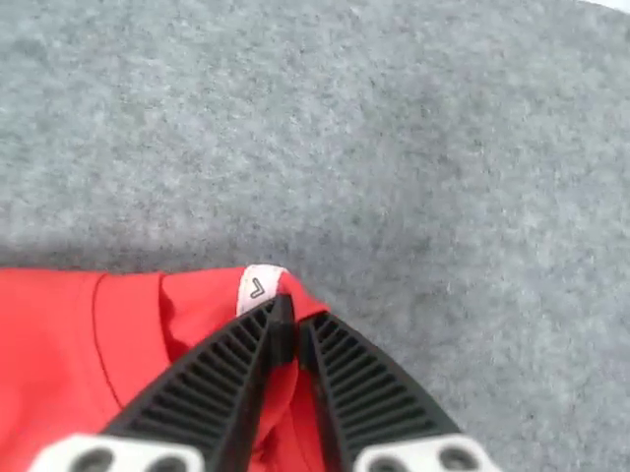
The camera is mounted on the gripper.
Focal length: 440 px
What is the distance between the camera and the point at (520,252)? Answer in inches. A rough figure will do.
8 inches
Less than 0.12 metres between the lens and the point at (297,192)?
no
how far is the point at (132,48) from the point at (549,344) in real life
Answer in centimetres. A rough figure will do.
21 centimetres
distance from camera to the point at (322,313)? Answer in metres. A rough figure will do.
0.13 metres
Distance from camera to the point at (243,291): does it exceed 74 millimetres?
yes
